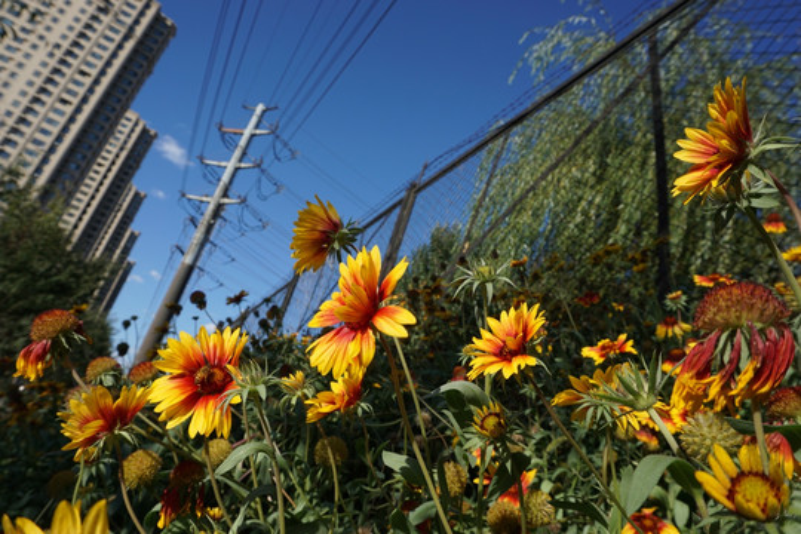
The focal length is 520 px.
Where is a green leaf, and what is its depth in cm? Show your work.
Location: (651, 478)
Edges: (620, 491), (693, 467)
Size in the image = sqrt((693 - 620)^2 + (491 - 467)^2) = 77 px
True size ≈ 2.5 cm
Distance = focal length * true size / size in the image = 520 * 2.5 / 77 = 16.9 cm
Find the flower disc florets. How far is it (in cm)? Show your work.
Location: (739, 307)
Edges: (696, 310), (785, 304)
Size in the image = sqrt((785 - 696)^2 + (310 - 304)^2) = 89 px
True size ≈ 3.2 cm
Distance = focal length * true size / size in the image = 520 * 3.2 / 89 = 18.7 cm
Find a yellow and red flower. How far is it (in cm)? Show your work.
Location: (358, 315)
Edges: (327, 373), (380, 252)
Size in the image = sqrt((380 - 327)^2 + (373 - 252)^2) = 132 px
True size ≈ 5.4 cm
Distance = focal length * true size / size in the image = 520 * 5.4 / 132 = 21.3 cm
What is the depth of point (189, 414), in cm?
24.7
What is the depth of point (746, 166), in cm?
19.8
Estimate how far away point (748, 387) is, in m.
0.17
